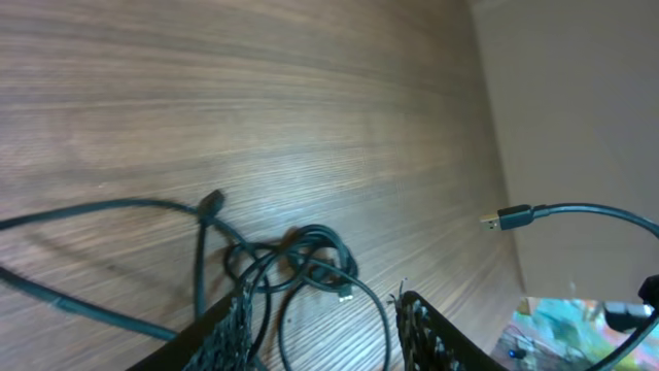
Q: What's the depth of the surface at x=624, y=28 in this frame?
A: Approximately 69.5 centimeters.
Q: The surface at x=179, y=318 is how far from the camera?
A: Approximately 25.6 centimeters.
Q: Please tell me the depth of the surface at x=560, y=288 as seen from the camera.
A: Approximately 84.9 centimeters.
